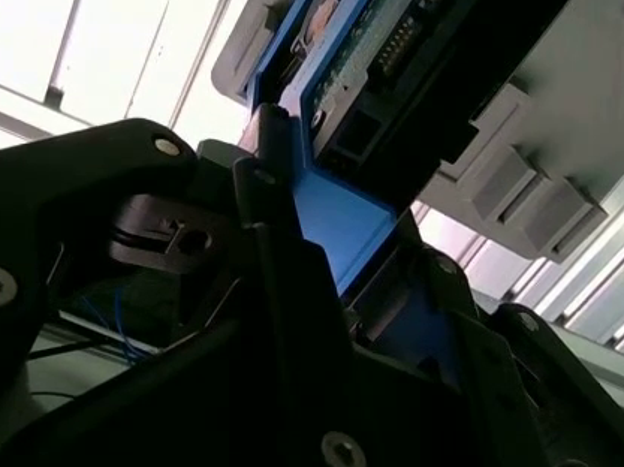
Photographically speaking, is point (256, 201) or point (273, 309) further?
point (256, 201)

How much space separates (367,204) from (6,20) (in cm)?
23.0

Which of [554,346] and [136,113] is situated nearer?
[554,346]

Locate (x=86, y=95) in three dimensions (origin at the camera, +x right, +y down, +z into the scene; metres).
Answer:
(-0.114, -0.070, 0.288)

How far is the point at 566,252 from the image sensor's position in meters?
0.308

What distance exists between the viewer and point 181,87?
0.288 m

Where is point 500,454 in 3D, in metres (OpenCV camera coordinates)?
(0.024, 0.028, 0.078)

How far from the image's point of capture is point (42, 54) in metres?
0.277

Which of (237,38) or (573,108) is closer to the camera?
(237,38)

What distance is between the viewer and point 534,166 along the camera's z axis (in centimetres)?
29.3

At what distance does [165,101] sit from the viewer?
0.291 meters

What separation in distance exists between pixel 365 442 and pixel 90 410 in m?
0.032

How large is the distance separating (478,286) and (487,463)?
28.8cm

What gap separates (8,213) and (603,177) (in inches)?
11.95

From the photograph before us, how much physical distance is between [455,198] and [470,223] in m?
0.020

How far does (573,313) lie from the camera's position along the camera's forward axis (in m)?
0.368

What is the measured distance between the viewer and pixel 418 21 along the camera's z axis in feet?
0.376

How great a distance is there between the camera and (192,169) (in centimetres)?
11.2

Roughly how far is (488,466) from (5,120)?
0.977 feet

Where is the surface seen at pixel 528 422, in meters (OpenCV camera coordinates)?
(0.031, 0.027, 0.086)

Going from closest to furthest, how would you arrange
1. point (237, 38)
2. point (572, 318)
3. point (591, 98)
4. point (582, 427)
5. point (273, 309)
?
point (273, 309), point (582, 427), point (237, 38), point (591, 98), point (572, 318)

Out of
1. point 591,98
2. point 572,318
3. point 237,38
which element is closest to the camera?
point 237,38

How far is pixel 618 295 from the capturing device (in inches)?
14.21
